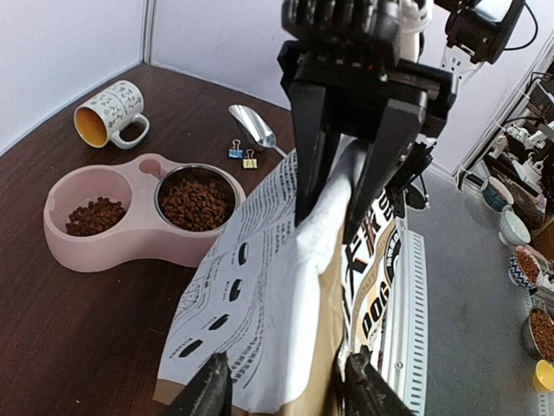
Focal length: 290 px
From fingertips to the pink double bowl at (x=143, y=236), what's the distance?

roughly 29.9 centimeters

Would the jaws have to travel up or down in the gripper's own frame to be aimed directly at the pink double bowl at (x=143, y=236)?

down

